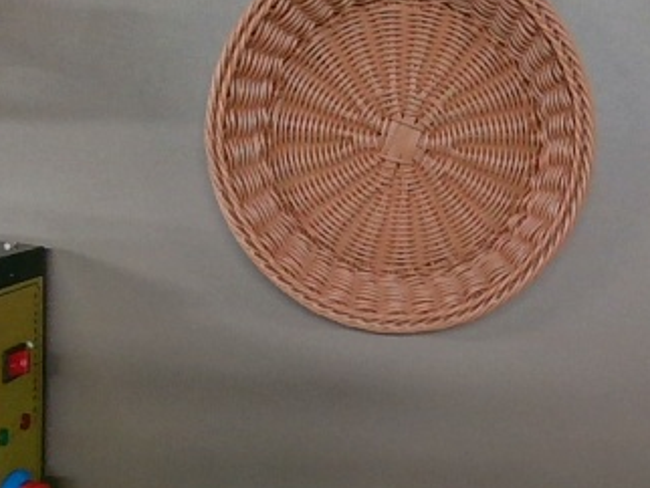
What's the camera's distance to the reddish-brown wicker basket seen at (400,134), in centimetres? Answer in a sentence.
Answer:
The distance between the lens and the reddish-brown wicker basket seen at (400,134) is 64.2 centimetres.
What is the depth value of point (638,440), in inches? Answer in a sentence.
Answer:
In camera coordinates, point (638,440) has a depth of 26.0 inches.
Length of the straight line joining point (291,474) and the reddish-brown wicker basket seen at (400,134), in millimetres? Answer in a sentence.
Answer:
The direct distance between point (291,474) and the reddish-brown wicker basket seen at (400,134) works out to 315 millimetres.
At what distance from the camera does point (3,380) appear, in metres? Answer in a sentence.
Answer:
The z-distance from the camera to point (3,380) is 0.626 metres.
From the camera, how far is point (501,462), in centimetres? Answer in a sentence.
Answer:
The camera sees point (501,462) at a depth of 67.7 centimetres.
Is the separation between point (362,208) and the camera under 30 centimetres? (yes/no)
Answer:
No
